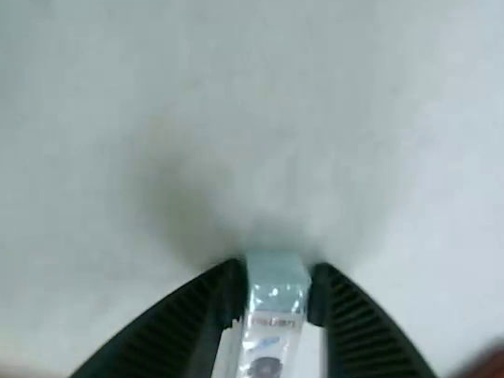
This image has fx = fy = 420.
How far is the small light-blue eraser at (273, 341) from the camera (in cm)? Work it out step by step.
Real size ≈ 1.7 cm
Endpoints: (240, 336), (298, 345)
Size in pixels = √((298 - 240)² + (345 - 336)²) = 59 px
Distance = focal length · real size / size in pixels = 420 · 1.7 / 59 = 12.1 cm
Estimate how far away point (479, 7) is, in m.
0.103
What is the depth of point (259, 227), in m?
0.122
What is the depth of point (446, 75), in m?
0.108
